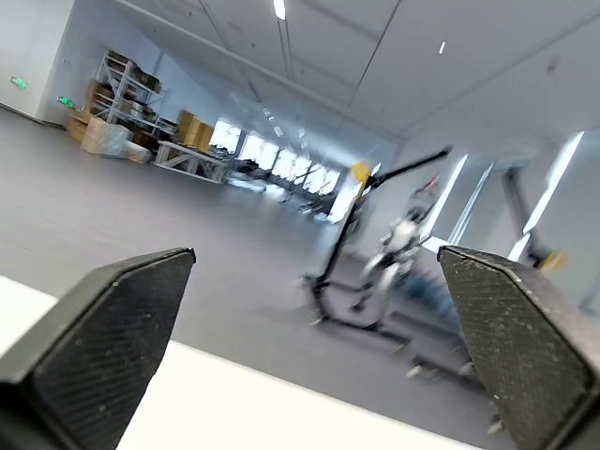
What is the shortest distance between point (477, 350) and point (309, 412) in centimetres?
41.6

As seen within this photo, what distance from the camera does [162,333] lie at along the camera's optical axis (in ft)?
0.27

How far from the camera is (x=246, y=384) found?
0.43 metres

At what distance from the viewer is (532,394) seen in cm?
5.9

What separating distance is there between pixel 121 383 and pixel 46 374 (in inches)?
0.83

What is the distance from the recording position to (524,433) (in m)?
0.06

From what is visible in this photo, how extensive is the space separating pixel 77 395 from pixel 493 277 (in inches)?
3.68

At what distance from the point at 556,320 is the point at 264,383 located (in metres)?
0.46

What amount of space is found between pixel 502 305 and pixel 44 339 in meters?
0.10

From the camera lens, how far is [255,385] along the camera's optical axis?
0.43 metres

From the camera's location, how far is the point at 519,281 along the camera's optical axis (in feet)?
0.21

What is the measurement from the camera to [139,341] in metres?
0.07

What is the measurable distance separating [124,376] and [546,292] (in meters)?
0.10

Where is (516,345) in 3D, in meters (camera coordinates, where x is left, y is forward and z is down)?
(-0.046, 0.064, 0.024)

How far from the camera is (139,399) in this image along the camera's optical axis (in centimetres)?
7.2

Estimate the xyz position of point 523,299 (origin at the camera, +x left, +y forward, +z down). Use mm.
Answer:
(-46, 61, 13)

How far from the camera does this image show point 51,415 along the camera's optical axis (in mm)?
48

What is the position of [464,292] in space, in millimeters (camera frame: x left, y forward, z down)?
(-45, 84, 16)
